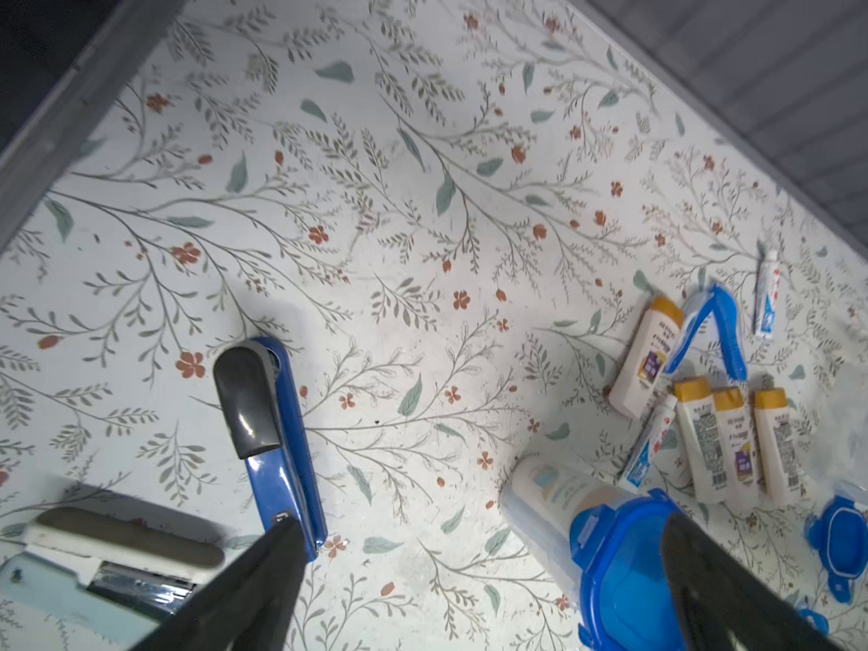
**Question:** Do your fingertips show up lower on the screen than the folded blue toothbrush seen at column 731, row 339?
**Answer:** Yes.

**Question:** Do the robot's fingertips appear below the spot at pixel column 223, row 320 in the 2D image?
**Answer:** Yes.

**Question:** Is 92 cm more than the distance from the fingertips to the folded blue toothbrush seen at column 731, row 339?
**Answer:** Yes.

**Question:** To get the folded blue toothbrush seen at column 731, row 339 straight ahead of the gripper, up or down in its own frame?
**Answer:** Down.

